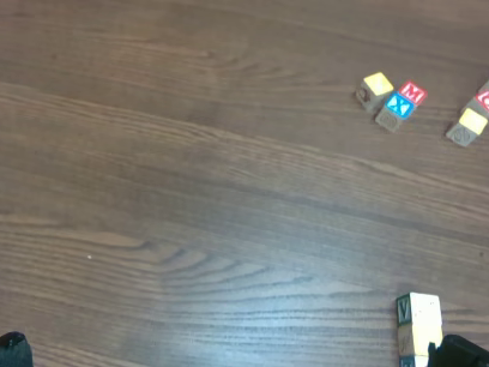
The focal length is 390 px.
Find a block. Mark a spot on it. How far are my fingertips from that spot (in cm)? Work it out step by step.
Where the fingertips would meet: pixel (224, 354), depth ~ 9.5 cm
Block: pixel (376, 88), depth ~ 49.4 cm
Ahead = object depth - fingertip depth = 49.4 - 9.5 = 39.9 cm
Right of the fingertips ~ 19.1 cm
Down from the fingertips ~ -19.8 cm
Total distance = sqrt(ahead**2 + right**2 + down**2) = sqrt(39.9**2 + 19.1**2 + (-19.8)**2) = 48.5 cm
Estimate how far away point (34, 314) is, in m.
0.379
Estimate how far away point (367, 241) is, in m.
0.443
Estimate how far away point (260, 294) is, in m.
0.408
